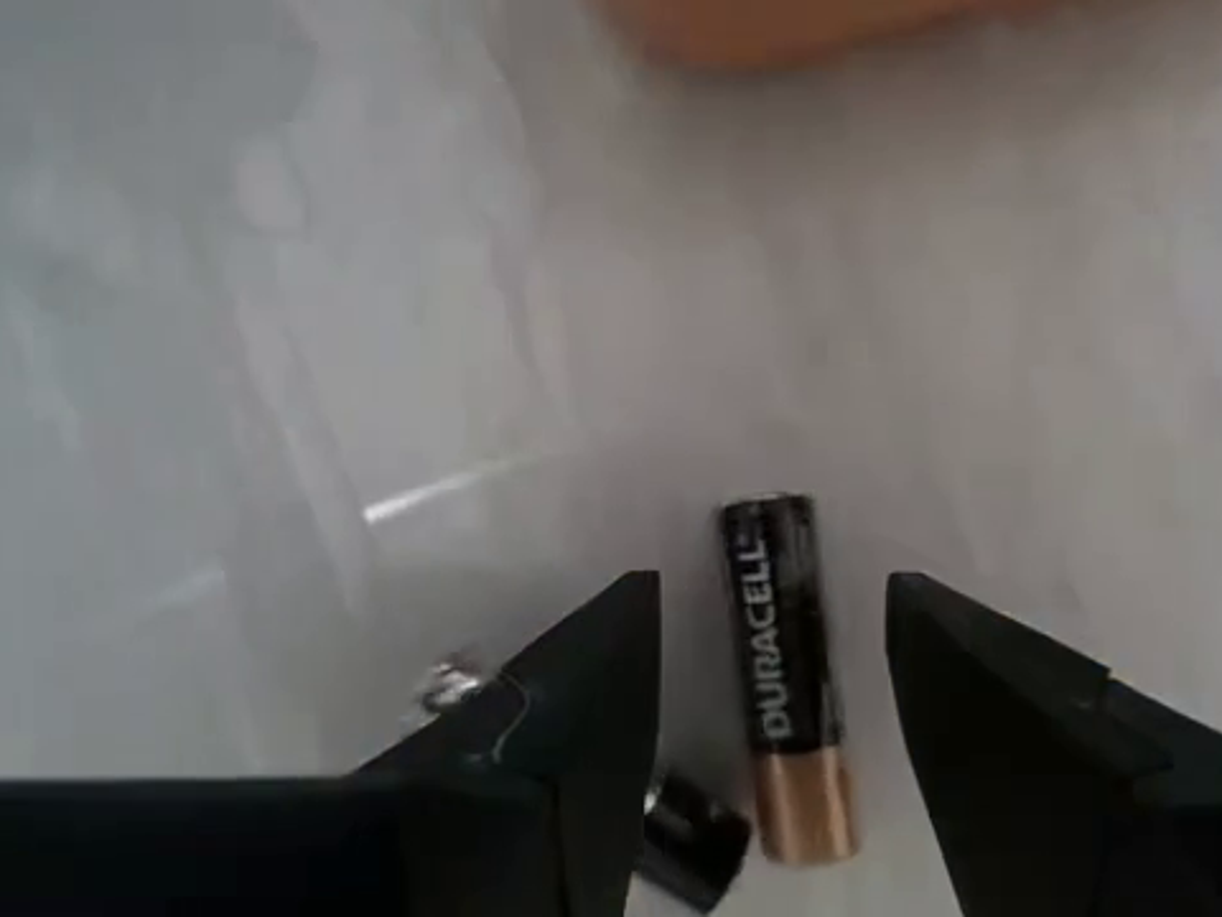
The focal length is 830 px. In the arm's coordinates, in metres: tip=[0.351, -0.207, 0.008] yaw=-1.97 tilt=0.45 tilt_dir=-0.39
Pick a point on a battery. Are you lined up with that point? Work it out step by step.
Battery: pixel (767, 523)
Where the gripper would land: (771, 601)
Error right in the picture ~ 0.000 m
Error up in the picture ~ 0.011 m
Picture right, in the arm's axes = (cos(yaw), sin(yaw)) = (cos(-1.97), sin(-1.97)) = (-0.389, -0.921)
Picture up, in the arm's axes = (-sin(yaw), cos(yaw)) = (0.921, -0.389)
Move = error right * picture right + error up * picture up = 0.000 * (-0.389, -0.921) + 0.011 * (0.921, -0.389) = (0.010, -0.004) m
Target = tip + move = (0.351, -0.207) + (0.010, -0.004) = (0.361, -0.211) m
Distance to move = sqrt(0.010**2 + (-0.004)**2) = 0.011 m
Lined up (within 0.02 m)? 0.011 < 0.02, so yes
